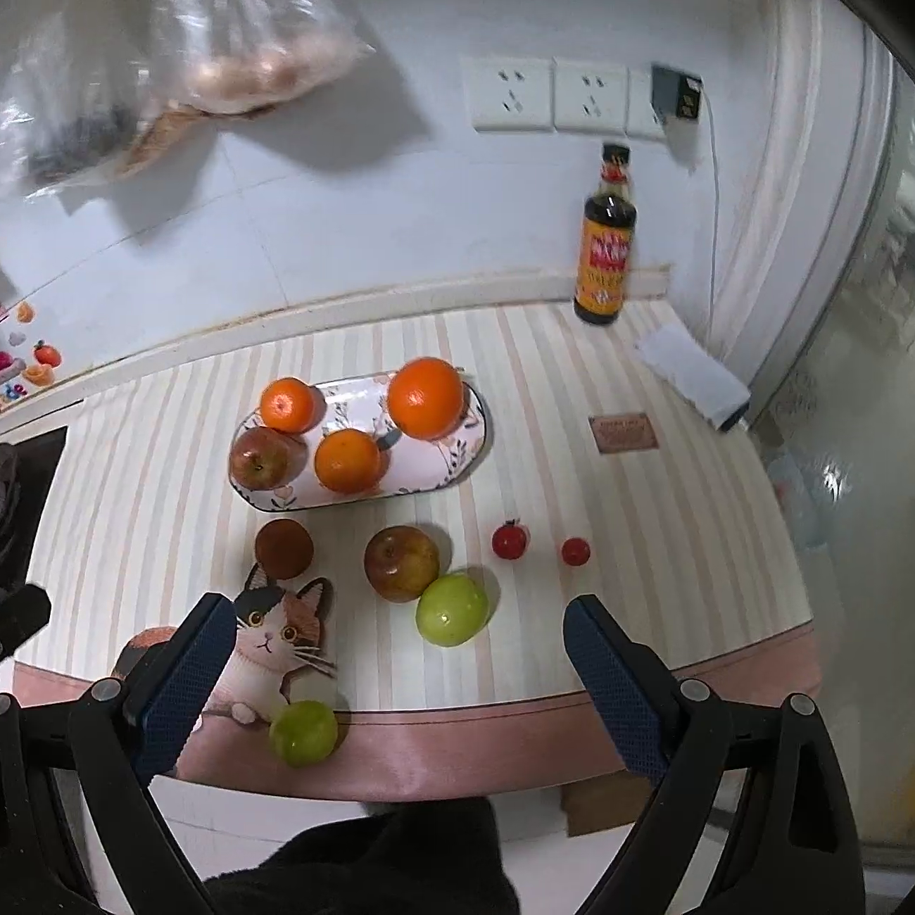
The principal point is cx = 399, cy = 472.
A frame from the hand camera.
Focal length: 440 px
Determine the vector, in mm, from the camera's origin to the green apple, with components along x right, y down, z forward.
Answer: 41, 100, 319
